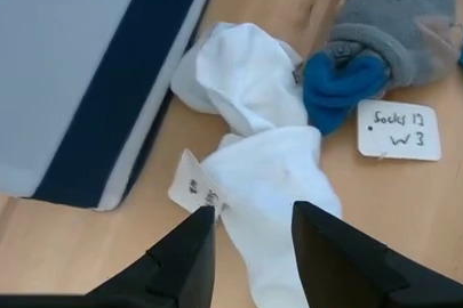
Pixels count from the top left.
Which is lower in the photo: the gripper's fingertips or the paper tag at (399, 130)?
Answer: The gripper's fingertips
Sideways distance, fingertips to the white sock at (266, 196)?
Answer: Right by 14 mm
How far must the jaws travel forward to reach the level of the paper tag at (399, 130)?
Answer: 125 mm
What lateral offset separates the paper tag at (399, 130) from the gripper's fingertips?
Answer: Right by 100 mm
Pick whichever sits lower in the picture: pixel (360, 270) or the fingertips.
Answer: Pixel (360, 270)
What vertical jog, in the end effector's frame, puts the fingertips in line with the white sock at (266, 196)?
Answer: Down by 32 mm
